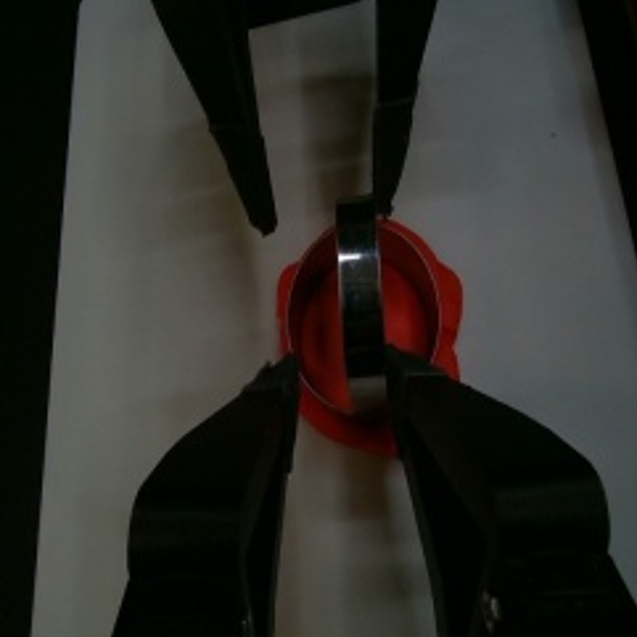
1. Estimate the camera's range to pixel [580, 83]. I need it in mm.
approximately 197 millimetres
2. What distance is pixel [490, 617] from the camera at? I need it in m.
approximately 0.07 metres
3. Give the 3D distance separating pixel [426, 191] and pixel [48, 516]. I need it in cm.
approximately 21 centimetres
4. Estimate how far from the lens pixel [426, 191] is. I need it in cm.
approximately 20 centimetres
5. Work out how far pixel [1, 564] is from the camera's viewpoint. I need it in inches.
approximately 7 inches
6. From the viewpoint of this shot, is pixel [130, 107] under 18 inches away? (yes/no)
yes
